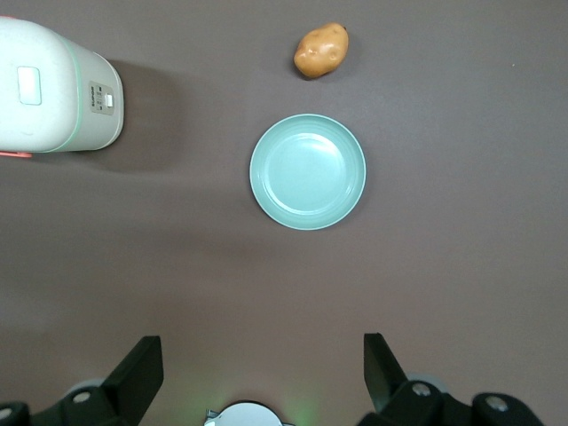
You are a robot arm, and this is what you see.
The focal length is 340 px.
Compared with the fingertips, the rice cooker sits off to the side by 28.5 centimetres to the left.
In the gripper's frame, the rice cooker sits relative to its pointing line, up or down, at 17.4 centimetres up.
